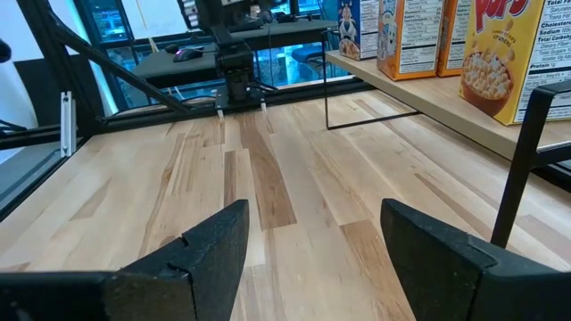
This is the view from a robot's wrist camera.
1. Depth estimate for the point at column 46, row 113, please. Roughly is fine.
Its depth is about 3.14 meters.
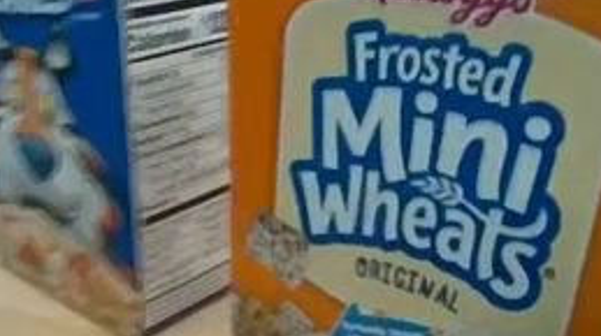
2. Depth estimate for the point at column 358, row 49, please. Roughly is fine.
Its depth is about 0.11 meters.
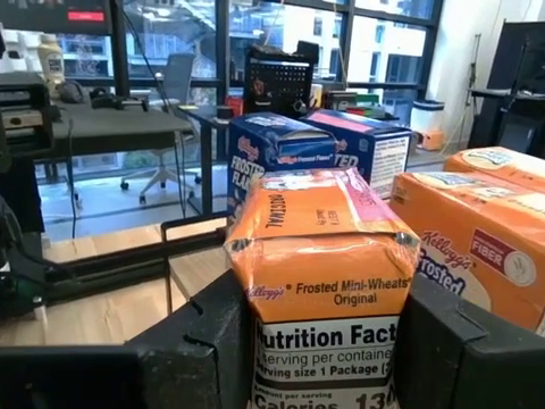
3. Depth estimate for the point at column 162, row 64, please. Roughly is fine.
Its depth is about 3.38 meters.
